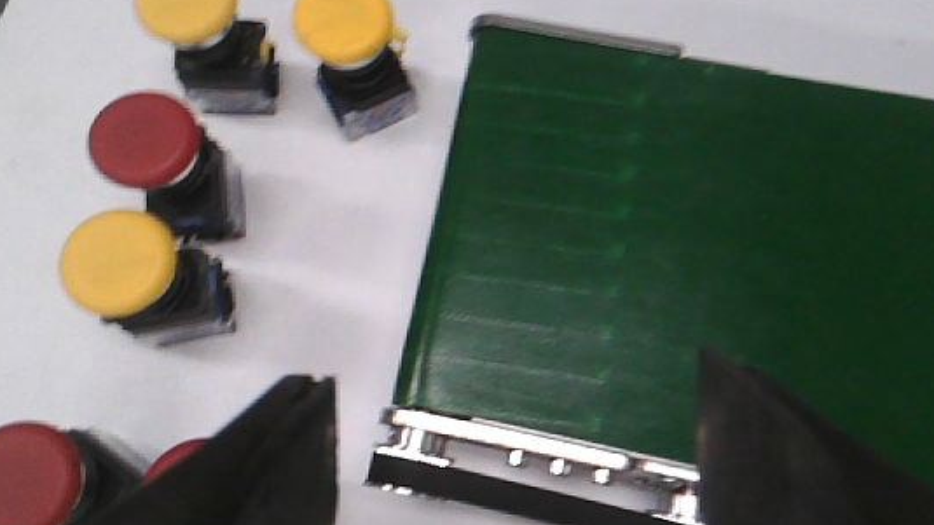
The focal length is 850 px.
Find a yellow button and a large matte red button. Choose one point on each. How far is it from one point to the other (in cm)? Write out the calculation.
Yellow button: at (121, 253), depth ≈ 28.8 cm
Large matte red button: at (145, 136), depth ≈ 30.2 cm
Gap in the image plane ≈ 4.1 cm
Depth gap = 30.2 - 28.8 = 1.4 cm
Total distance = sqrt(gap in the image plane^2 + depth gap^2) = sqrt(4.1^2 + 1.4^2) = 4.3 cm
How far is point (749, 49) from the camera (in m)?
0.40
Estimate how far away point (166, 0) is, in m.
0.32
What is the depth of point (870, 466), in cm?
8.8
